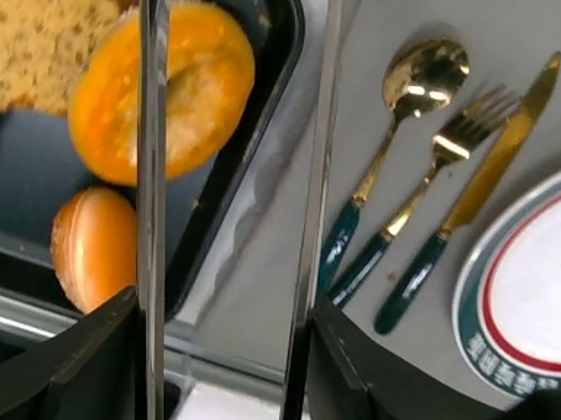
1. For someone standing behind the camera and facing the same way, is the bread slice at 15,26 to their left or right of the donut at 212,67?
Left.
2. Which border of the frame, left or right, lies nearest the spoon at 427,72?
Right.
3. So that the arms' paths don't cross, which object should the right-hand arm in the image handle, the spoon at 427,72 or the bread slice at 15,26?
The spoon.
